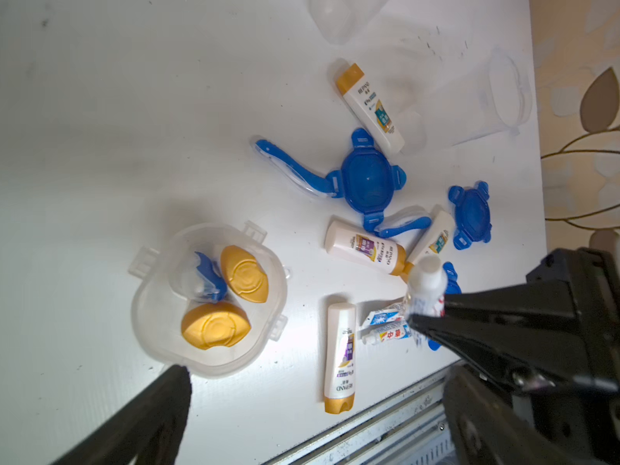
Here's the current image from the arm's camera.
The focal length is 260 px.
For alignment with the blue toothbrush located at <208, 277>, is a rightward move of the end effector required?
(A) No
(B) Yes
A
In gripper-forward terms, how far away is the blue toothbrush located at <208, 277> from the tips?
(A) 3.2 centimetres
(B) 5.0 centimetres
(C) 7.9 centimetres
C
